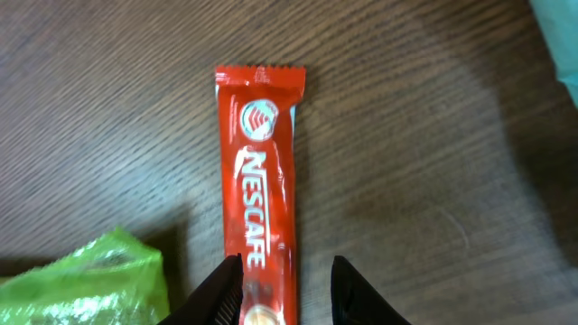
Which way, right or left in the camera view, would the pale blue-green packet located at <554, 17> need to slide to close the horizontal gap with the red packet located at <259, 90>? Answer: left
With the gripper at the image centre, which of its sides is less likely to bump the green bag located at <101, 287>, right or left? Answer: right
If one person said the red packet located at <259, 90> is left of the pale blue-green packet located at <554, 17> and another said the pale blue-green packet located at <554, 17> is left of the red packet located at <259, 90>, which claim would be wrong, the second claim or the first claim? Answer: the second claim
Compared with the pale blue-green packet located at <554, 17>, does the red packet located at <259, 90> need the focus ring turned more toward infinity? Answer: yes
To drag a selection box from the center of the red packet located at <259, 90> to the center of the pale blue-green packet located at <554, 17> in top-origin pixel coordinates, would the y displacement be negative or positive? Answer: negative
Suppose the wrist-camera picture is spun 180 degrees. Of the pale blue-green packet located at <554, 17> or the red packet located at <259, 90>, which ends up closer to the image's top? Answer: the red packet
